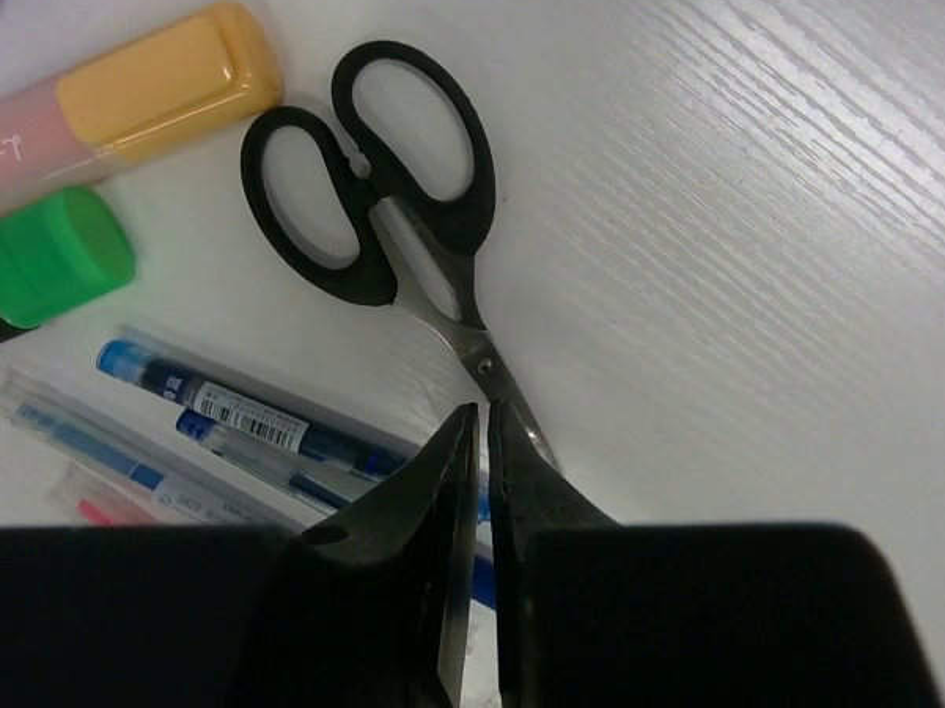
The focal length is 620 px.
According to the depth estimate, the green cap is 144 millimetres from the camera.
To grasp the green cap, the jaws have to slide left.
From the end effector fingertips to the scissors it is 45 millimetres.
